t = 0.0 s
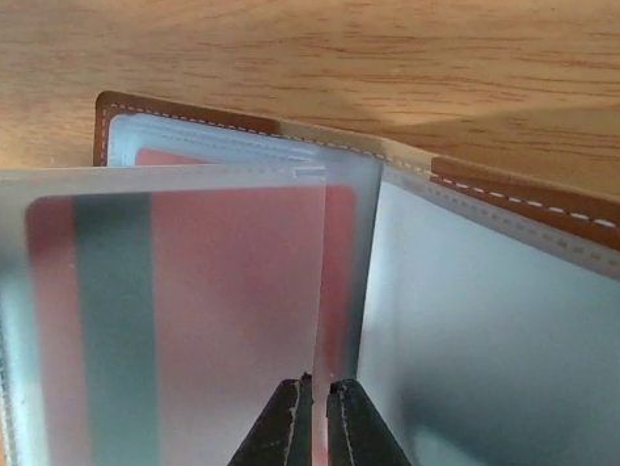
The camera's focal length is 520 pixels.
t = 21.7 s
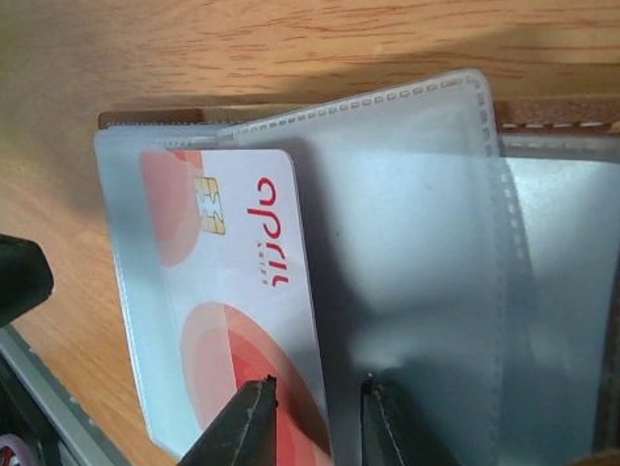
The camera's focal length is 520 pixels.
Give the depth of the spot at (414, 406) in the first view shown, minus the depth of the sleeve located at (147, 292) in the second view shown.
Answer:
-34 millimetres.
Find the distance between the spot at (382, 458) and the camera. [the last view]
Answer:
73 millimetres.
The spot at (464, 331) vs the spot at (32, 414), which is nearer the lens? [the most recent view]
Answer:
The spot at (464, 331).
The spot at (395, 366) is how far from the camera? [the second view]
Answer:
86 millimetres.
